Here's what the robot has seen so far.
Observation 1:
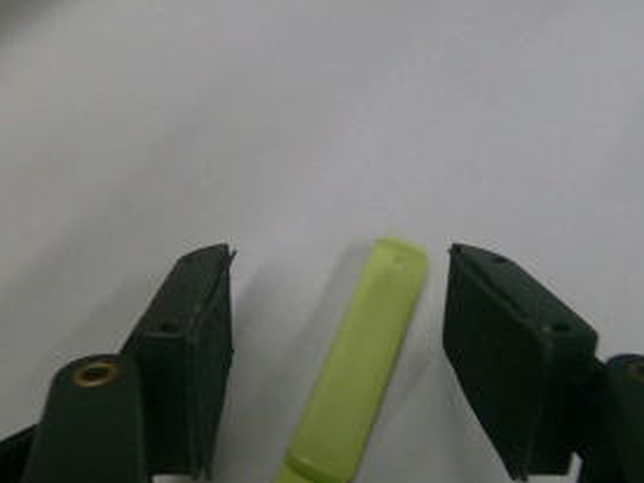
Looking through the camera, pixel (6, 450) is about 5.8 cm away.
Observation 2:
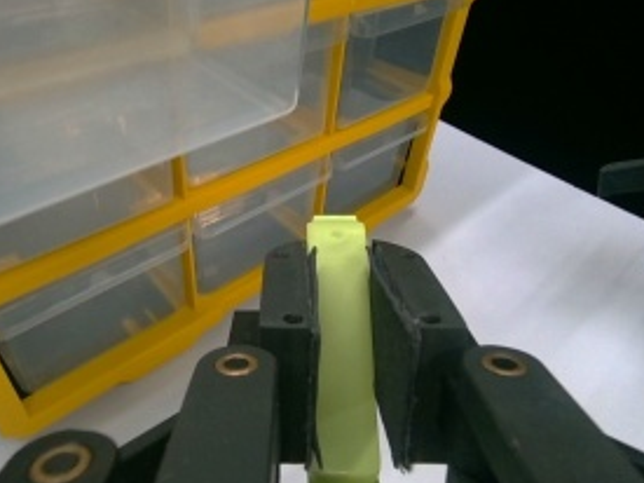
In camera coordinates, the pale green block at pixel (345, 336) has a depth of 9.1 cm.
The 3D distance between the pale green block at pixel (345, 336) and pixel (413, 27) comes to 33.5 cm.
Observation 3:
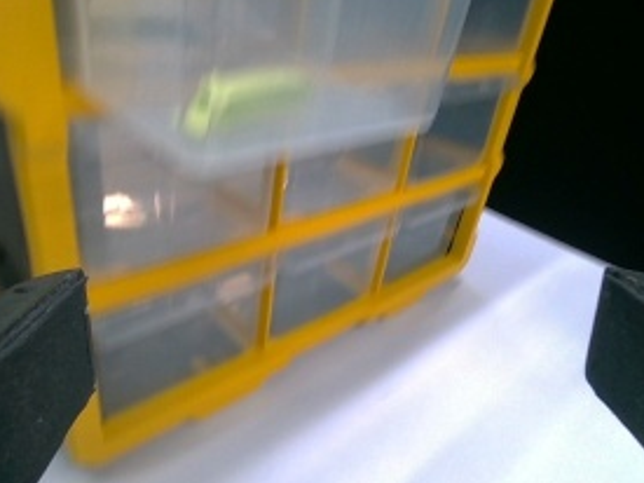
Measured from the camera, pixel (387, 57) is 18.3 cm away.
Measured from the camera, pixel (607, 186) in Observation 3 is 108.0 cm away.
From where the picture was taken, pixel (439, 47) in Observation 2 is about 41.0 cm away.
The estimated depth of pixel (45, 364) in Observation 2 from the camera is 28.3 cm.
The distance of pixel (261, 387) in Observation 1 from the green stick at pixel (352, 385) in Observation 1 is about 2.0 cm.
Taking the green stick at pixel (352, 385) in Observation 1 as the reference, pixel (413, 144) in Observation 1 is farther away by 4.2 cm.
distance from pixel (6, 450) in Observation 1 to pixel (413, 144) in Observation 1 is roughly 11.9 cm
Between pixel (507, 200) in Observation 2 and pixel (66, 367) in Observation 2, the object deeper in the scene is pixel (507, 200) in Observation 2.
